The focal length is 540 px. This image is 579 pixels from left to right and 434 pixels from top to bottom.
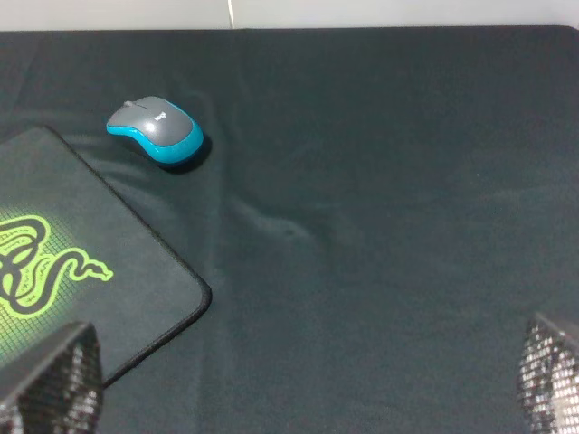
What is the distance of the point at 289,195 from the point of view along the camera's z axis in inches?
18.26

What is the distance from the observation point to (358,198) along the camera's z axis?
45.9 centimetres

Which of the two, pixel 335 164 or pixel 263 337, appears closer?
pixel 263 337

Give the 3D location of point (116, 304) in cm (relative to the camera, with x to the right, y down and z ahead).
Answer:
(-12.5, 6.2, 40.0)

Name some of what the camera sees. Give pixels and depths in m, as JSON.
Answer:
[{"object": "mouse", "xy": [156, 129], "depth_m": 0.464}]

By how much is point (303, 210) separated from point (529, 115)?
242mm

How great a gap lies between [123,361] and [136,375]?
1.4 centimetres

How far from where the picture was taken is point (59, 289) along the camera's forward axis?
410 millimetres

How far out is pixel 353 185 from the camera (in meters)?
0.469

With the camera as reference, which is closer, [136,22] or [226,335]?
[226,335]

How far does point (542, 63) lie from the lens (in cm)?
57.0

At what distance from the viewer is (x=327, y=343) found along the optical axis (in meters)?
0.375

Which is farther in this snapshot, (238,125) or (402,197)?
(238,125)

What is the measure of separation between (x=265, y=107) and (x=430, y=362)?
296mm

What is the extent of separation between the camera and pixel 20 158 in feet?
1.644

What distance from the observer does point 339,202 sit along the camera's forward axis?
1.498ft

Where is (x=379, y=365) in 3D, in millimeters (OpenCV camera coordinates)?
(61, 97, 364)

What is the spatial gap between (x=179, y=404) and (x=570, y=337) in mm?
290
